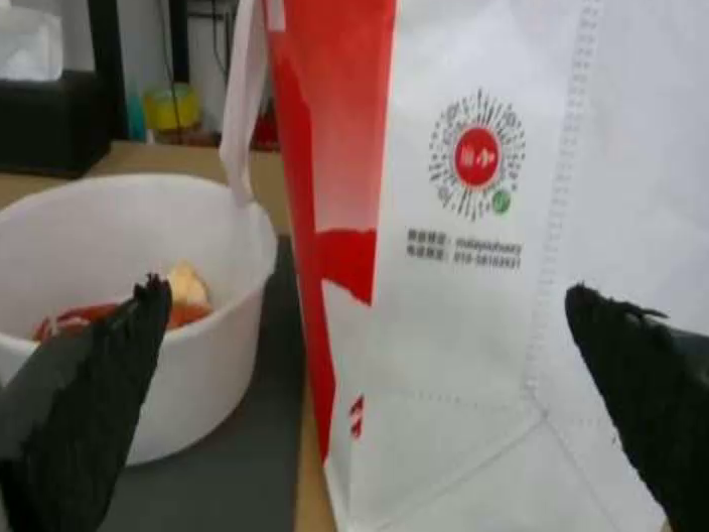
Between the surface at <609, 219> and the surface at <194, 37>, the distance is 169.3 cm.
The surface at <701, 383> lies at a distance from the surface at <699, 419> of about 0.5 cm.
From where the picture was taken, the surface at <701, 383> is about 8.6 cm away.
Taking the surface at <675, 266> as the reference, the surface at <194, 37> is farther away by 144.3 cm.
The segment joining the surface at <42, 54> and the surface at <675, 266> has a length of 78.9 cm.
The depth of the surface at <609, 219> is 22.8 cm.
Behind the surface at <71, 350>, at a greater camera distance, sits the surface at <42, 54>, by 60.3 cm.
Seen from the camera, the surface at <699, 419> lies at a depth of 8.7 cm.
